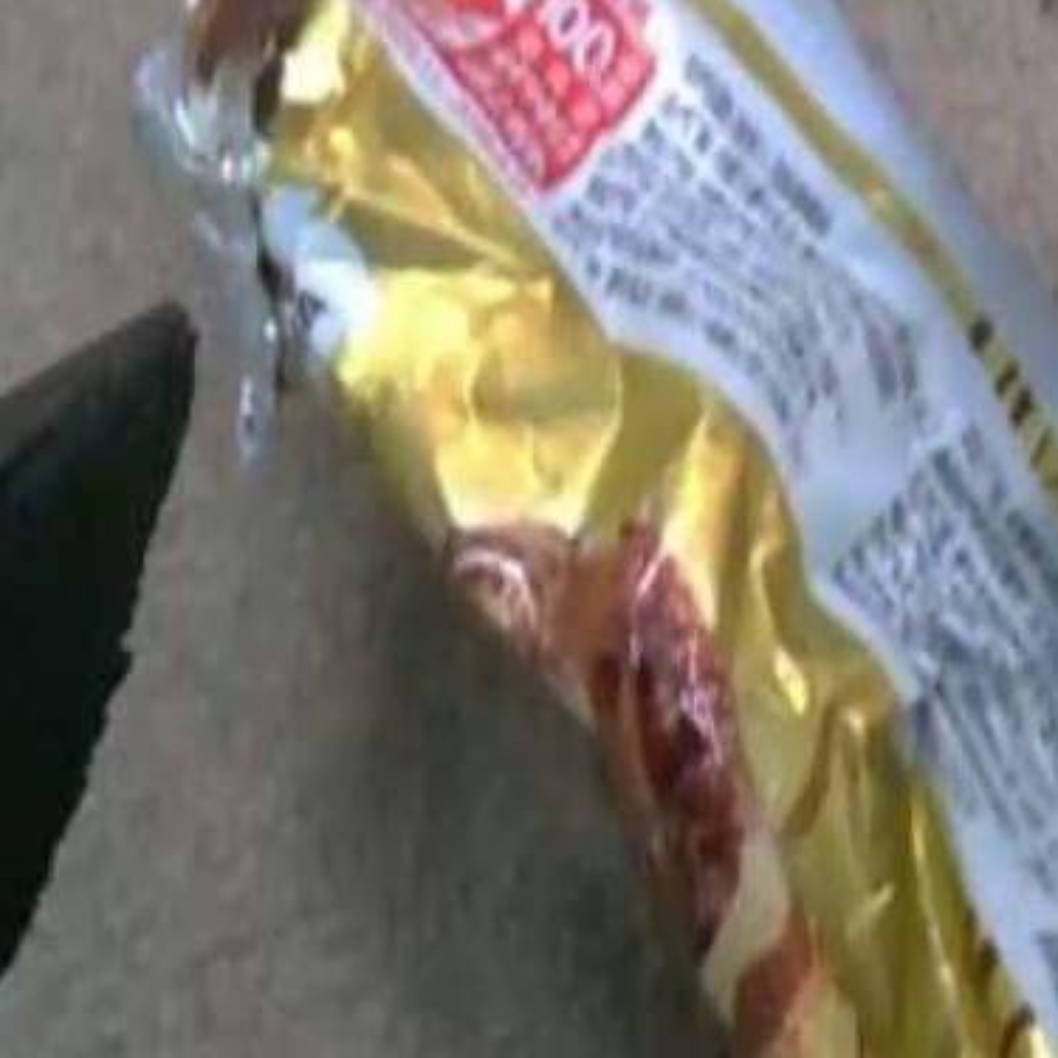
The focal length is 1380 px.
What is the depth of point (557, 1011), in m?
0.158
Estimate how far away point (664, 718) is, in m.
0.134
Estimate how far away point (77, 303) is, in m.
0.190
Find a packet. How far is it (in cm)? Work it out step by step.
Location: (531, 142)
Edge pixels: (549, 679), (1047, 305)
Size in pixels = √((1047 - 549)² + (679 - 305)²) = 623 px
Real size ≈ 6.8 cm
Depth = focal length × real size / size in pixels = 1380 × 6.8 / 623 = 15.1 cm
